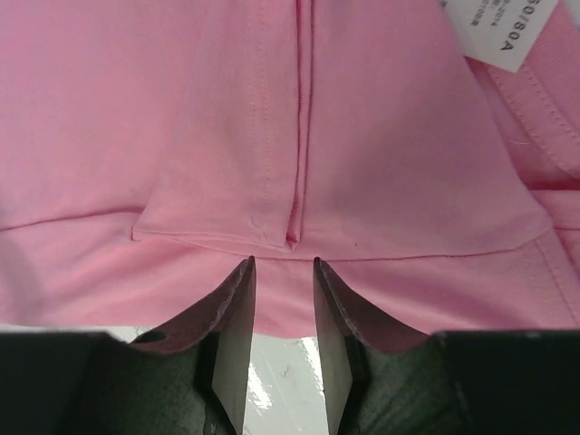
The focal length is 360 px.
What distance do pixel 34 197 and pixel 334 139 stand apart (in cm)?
25.8

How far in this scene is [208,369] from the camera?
65 millimetres

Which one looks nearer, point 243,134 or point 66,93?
point 243,134

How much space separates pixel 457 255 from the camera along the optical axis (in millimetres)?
151

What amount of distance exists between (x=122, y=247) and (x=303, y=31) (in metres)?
0.196

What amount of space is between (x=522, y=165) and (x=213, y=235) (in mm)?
154

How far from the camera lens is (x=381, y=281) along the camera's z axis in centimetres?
17.3

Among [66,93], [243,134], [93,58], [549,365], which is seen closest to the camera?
[549,365]

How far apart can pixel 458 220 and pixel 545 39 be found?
6.8 centimetres

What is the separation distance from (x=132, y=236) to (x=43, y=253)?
133 millimetres

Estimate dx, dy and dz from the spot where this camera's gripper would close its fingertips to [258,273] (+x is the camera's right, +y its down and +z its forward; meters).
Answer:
(-0.015, 0.011, 0.057)

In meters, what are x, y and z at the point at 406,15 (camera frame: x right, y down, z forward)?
(0.042, -0.071, 0.123)

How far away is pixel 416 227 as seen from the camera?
0.505 feet

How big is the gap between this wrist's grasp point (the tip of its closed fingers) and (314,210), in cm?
3.7

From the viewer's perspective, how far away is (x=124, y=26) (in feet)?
0.579

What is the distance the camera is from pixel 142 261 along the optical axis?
0.827 ft

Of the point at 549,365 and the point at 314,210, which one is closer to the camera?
the point at 549,365

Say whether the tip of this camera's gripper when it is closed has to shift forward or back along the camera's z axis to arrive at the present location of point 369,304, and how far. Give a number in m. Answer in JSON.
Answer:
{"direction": "back", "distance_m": 0.052}

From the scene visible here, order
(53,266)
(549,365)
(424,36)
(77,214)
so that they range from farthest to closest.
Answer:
(53,266) → (77,214) → (424,36) → (549,365)

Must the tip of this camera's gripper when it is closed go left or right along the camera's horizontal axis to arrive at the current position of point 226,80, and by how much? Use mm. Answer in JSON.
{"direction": "left", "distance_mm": 27}

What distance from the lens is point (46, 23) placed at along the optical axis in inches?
7.82

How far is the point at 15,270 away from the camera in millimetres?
353

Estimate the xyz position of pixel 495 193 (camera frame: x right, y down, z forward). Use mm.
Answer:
(79, -10, 134)

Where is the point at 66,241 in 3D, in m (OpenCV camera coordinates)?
(-0.180, 0.019, 0.286)

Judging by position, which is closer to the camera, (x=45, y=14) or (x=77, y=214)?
(x=45, y=14)

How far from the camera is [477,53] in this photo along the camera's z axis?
11.9 cm

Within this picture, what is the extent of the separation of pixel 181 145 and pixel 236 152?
0.113 ft
